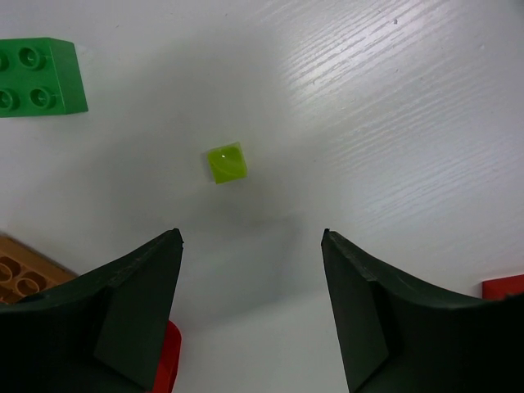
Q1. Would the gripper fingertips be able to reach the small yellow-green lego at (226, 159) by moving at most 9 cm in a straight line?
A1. Yep.

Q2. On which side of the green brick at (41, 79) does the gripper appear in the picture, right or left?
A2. Right.

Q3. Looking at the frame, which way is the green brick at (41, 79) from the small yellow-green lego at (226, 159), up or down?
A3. Up.

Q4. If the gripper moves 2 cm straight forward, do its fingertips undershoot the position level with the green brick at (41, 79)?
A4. Yep.

